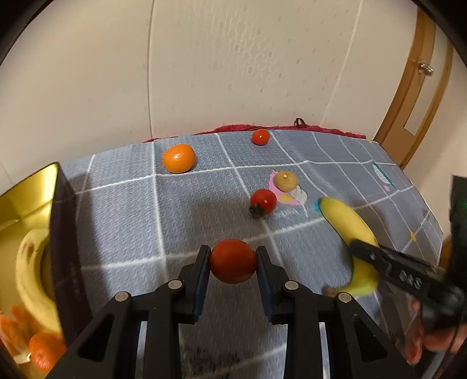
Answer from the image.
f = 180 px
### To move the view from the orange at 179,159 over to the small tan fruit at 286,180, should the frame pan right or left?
right

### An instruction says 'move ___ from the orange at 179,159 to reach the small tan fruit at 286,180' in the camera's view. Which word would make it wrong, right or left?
left

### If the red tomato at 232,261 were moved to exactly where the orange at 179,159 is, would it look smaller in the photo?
yes

